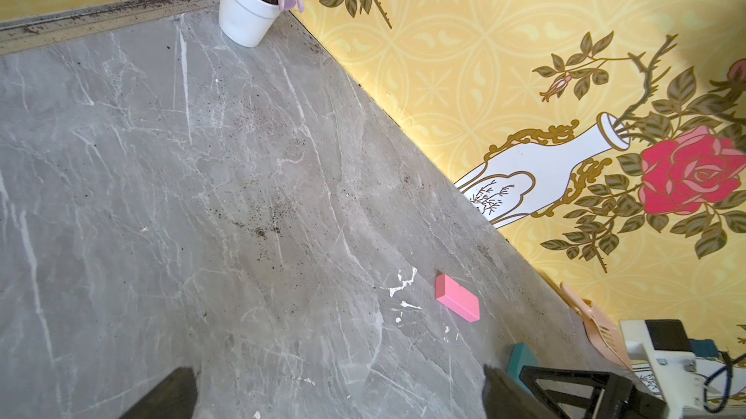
Input: sideways offset the small pink wooden block vs gripper
a. left 13.8 centimetres
b. right 13.8 centimetres
Output: b. right 13.8 centimetres
Input: Along the line the hand is pointing, how far ahead of the fingertips does the small pink wooden block lie?
a. 11.9 centimetres
b. 20.5 centimetres
c. 6.9 centimetres
Output: b. 20.5 centimetres
